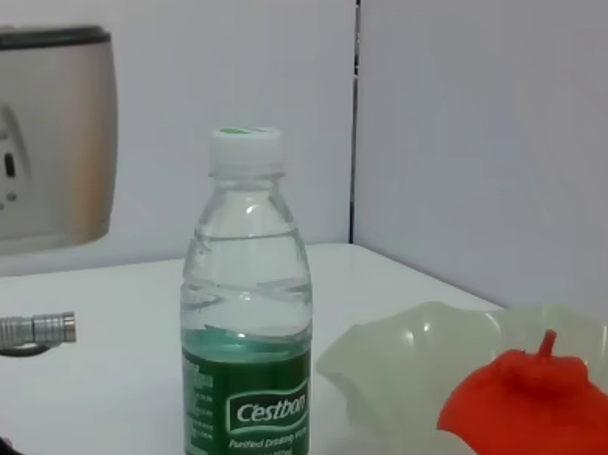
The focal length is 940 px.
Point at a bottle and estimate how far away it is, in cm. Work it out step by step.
Pixel: (248, 284)
Opposite edges: (182, 326), (310, 326)
Span in pixels = 310 − 182 = 128 px
Physical span ≈ 5.6 cm
Distance = focal length × physical span / span in pixels = 940 × 5.6 / 128 = 41.1 cm
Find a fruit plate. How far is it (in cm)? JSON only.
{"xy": [397, 367], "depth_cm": 53.0}
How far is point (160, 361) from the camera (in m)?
0.636
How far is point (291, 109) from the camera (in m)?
0.888
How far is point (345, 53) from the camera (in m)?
0.889
